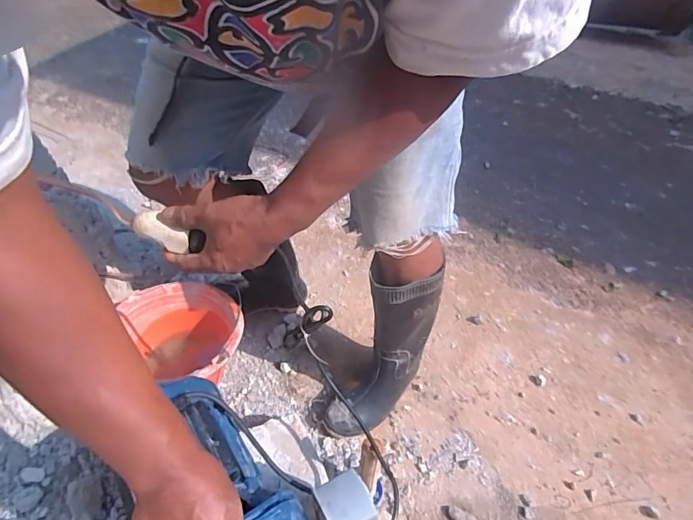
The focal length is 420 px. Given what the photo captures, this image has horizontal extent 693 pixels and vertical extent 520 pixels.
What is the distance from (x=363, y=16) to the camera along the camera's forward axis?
0.307 metres

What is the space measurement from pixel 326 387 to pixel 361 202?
0.518 meters

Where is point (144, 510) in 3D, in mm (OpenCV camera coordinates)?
(-161, 200, 338)

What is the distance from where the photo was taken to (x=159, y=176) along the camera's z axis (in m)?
0.645

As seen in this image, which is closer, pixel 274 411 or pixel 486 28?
pixel 486 28

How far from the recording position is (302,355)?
1.033 meters

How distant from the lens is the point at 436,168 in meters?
0.576

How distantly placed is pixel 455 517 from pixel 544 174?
122.8 cm

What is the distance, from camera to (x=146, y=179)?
2.171 feet

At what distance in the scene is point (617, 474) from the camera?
2.852 ft

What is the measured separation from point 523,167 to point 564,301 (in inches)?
23.93

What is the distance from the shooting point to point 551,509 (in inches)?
32.18

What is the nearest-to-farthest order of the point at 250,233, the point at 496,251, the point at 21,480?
the point at 250,233 < the point at 21,480 < the point at 496,251

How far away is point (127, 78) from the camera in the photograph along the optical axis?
1890 mm

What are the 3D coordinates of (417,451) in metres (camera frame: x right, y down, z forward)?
(0.147, 0.395, 0.874)

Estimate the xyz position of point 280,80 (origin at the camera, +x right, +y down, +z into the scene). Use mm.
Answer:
(-57, -154, 365)

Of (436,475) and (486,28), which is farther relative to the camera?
(436,475)

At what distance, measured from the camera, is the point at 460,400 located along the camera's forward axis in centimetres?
95.8

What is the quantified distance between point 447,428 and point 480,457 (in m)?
0.083

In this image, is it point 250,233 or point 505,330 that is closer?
point 250,233

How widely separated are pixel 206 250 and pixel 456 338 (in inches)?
31.25

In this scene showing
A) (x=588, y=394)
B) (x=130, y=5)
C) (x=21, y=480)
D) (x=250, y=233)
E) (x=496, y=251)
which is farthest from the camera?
(x=496, y=251)

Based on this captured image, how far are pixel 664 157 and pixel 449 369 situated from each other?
138.0 centimetres
